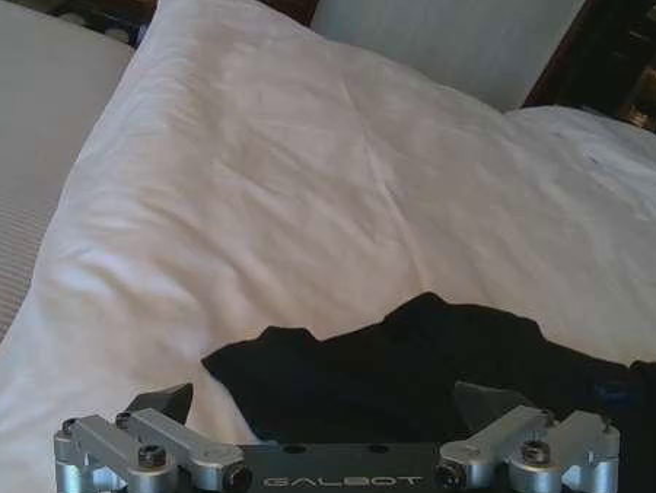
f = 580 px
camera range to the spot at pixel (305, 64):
42.5 in
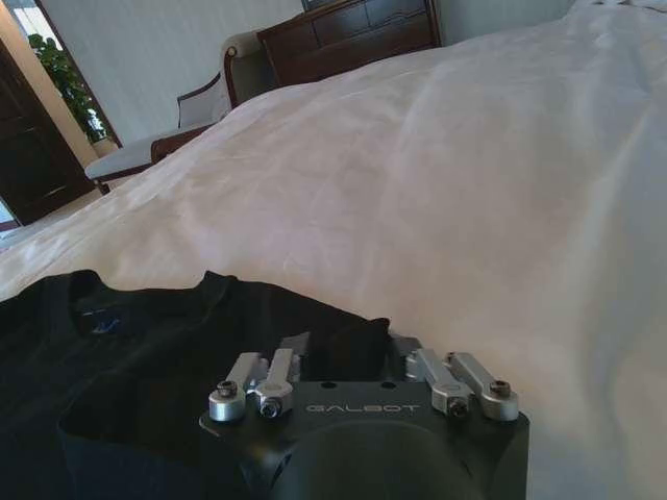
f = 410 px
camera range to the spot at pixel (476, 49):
35.4 in
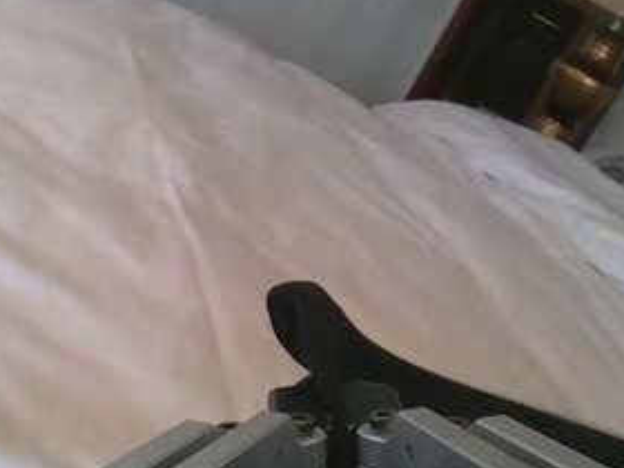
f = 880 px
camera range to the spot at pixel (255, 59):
55.4 in
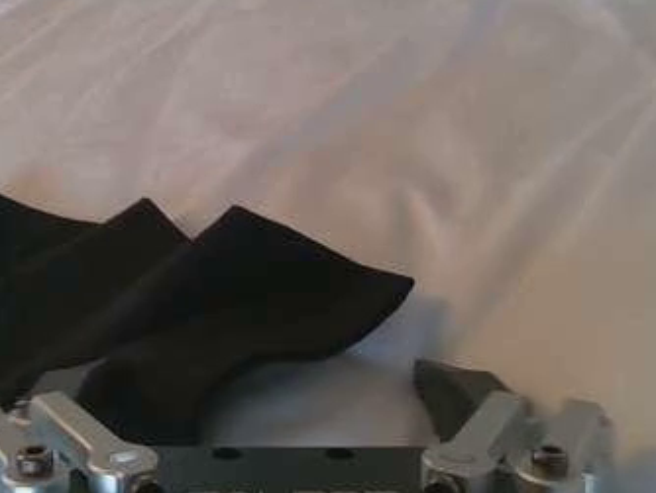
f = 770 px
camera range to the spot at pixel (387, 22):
17.4 in
